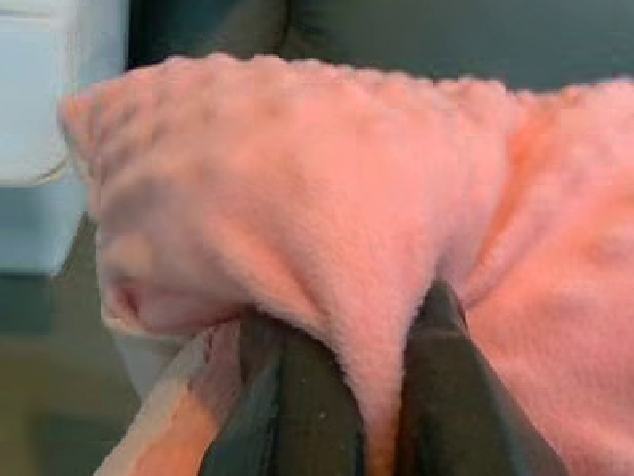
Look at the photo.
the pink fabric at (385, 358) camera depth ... 7 cm
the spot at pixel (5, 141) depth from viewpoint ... 33 cm
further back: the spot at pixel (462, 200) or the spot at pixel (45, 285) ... The spot at pixel (45, 285)
